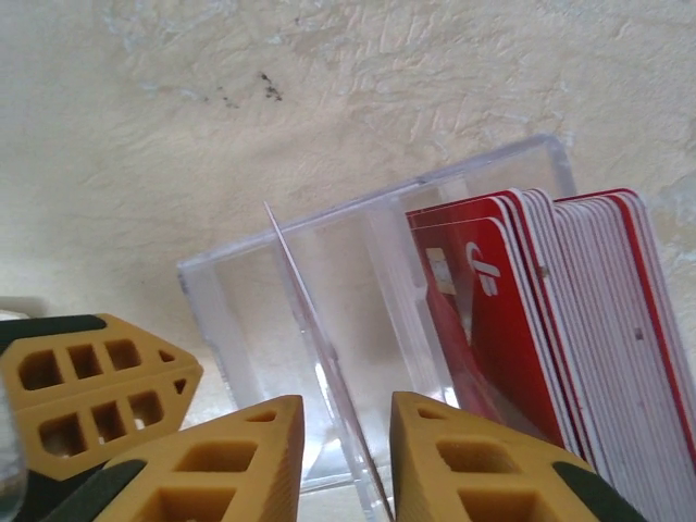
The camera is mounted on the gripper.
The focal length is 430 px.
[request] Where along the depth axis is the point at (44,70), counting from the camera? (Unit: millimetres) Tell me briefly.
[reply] The point at (44,70) has a depth from the camera of 171 mm.
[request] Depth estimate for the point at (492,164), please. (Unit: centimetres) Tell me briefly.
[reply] The z-distance from the camera to the point at (492,164) is 14.3 cm.
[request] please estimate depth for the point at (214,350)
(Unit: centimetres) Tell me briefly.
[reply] In camera coordinates, the point at (214,350) has a depth of 17.5 cm.
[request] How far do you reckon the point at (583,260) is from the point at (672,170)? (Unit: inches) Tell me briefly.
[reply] The distance of the point at (583,260) from the point at (672,170) is about 3.7 in.
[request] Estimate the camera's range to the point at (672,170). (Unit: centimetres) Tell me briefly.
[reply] The point at (672,170) sits 13.3 cm from the camera.
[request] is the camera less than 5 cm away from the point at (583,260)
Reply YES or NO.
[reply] NO
